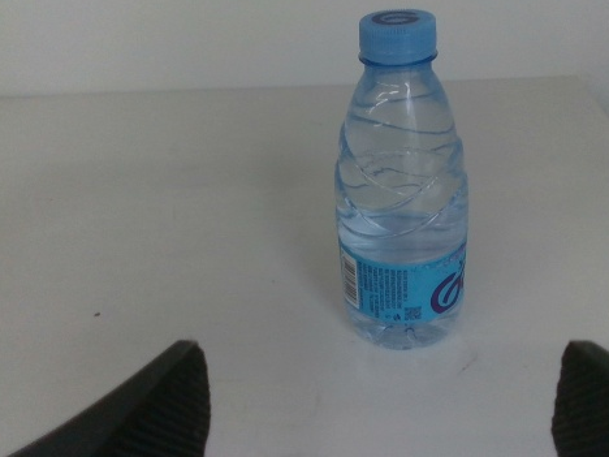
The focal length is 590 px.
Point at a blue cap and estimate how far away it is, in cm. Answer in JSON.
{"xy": [397, 31], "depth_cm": 22.5}
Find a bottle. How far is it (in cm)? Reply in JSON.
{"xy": [400, 172], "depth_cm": 25.1}
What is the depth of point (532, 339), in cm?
31.0
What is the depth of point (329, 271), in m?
0.37
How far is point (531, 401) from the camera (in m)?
0.28
